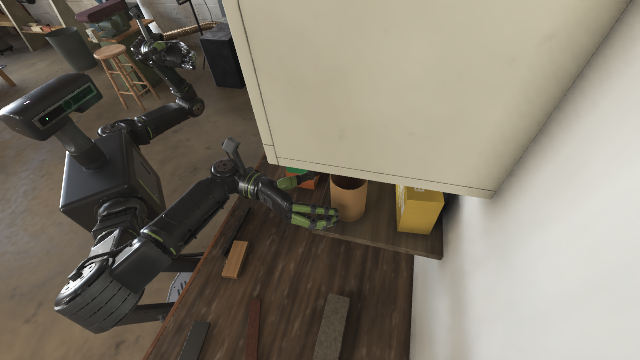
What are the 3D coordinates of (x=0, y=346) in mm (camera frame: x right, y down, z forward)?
(-1912, 997, 1592)

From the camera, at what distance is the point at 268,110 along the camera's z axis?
33.7 centimetres

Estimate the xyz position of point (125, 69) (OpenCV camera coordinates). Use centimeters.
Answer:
(-227.7, -129.3, 311.4)

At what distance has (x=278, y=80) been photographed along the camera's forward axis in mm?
300

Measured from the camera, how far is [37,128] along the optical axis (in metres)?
0.550

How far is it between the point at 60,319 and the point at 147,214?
162.4 cm

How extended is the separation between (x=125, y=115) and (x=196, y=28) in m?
1.497

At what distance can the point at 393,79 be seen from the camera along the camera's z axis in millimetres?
264

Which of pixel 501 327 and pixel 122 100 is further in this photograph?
pixel 122 100

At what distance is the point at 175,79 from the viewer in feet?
3.288

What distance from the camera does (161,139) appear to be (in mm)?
2827

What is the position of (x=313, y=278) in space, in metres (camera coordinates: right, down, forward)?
(-0.020, 0.301, 0.813)

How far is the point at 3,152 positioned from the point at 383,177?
4.258 metres

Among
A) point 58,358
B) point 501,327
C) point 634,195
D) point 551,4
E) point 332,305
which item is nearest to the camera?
point 634,195

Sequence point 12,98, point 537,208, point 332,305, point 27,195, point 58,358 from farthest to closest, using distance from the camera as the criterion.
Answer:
1. point 12,98
2. point 27,195
3. point 58,358
4. point 332,305
5. point 537,208

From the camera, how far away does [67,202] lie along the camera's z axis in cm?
67.0

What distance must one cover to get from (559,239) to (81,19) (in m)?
4.060

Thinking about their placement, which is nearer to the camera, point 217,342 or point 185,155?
point 217,342

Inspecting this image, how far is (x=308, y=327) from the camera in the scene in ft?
2.380

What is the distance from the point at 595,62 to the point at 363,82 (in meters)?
0.181

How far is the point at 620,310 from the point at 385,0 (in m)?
0.259

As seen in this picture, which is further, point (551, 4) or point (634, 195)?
point (551, 4)

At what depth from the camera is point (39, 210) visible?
2275 millimetres
